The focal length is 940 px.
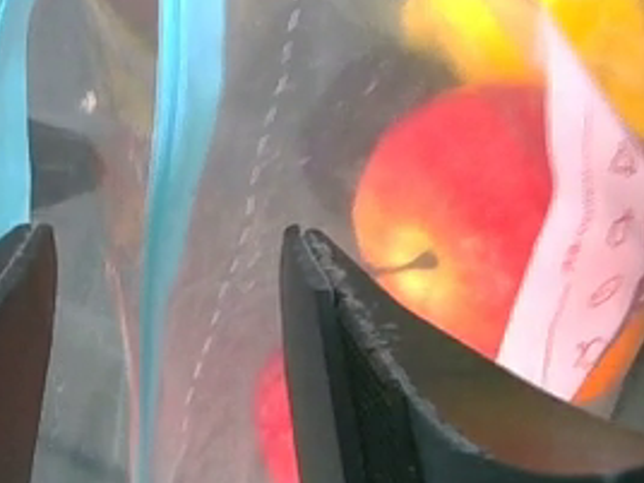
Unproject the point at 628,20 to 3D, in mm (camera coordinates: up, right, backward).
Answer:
(71, 97, -311)

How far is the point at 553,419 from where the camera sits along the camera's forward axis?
0.252ft

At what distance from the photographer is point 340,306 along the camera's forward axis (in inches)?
4.40

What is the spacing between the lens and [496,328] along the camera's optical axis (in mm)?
241

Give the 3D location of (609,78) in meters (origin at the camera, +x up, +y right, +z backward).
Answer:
(0.052, 0.089, -0.306)

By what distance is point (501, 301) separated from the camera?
0.784 feet

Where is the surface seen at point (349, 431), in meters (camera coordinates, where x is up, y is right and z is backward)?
(-0.017, 0.002, -0.090)

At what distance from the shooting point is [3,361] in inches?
3.93

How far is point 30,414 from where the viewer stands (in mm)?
115

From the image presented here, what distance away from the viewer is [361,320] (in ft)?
0.350

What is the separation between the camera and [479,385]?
9.2 cm

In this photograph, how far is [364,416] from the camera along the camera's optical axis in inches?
3.49
